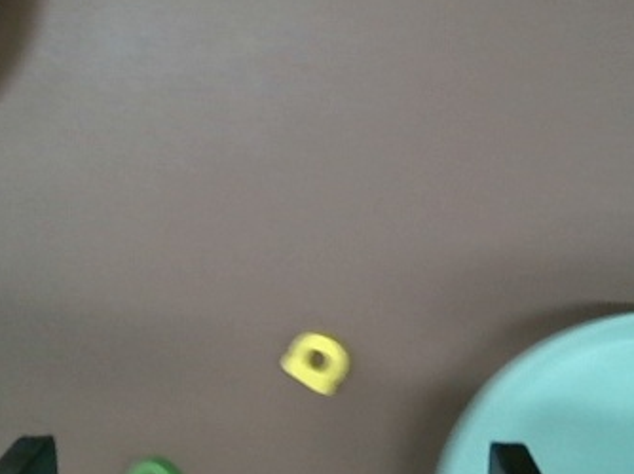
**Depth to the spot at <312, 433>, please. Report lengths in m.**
approximately 0.363 meters

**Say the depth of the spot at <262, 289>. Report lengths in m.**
approximately 0.359 meters

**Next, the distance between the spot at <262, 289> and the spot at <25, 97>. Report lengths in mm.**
approximately 154 millimeters

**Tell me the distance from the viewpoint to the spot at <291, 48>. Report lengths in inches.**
approximately 13.5 inches

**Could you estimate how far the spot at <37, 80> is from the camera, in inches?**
approximately 14.4 inches

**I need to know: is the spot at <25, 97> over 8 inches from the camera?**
yes

